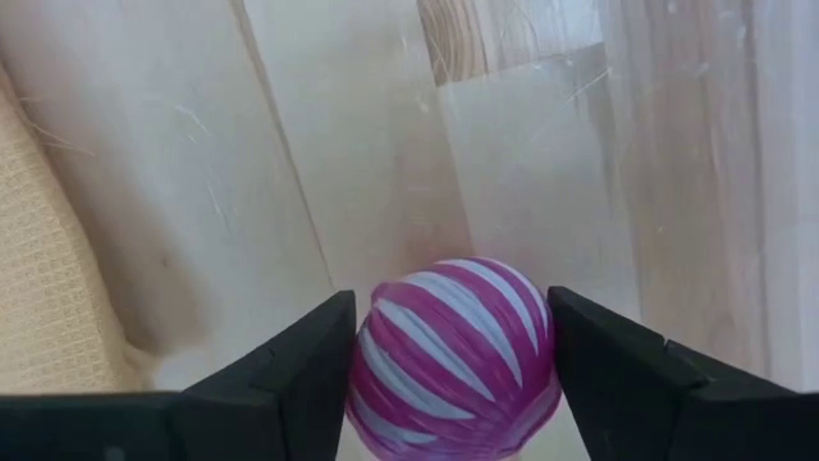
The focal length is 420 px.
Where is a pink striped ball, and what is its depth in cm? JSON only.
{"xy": [453, 397], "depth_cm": 7.8}
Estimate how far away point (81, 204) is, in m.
0.125
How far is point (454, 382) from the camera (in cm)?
7.8
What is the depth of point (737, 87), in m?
0.106
